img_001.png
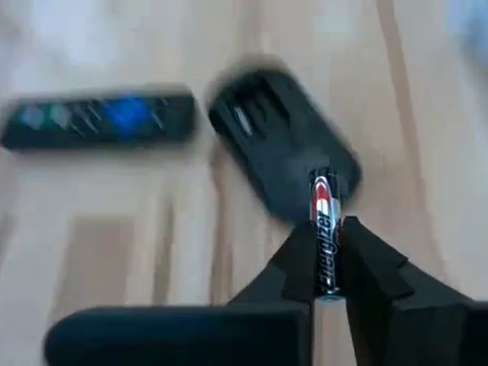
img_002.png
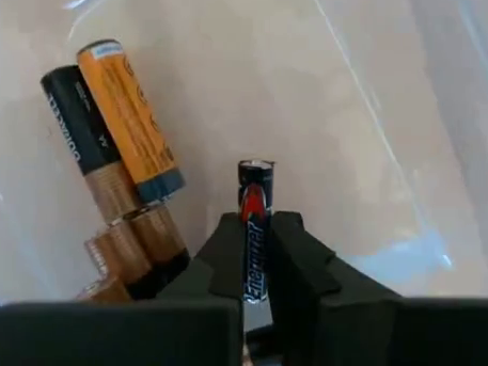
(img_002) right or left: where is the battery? left
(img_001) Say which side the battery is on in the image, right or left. right
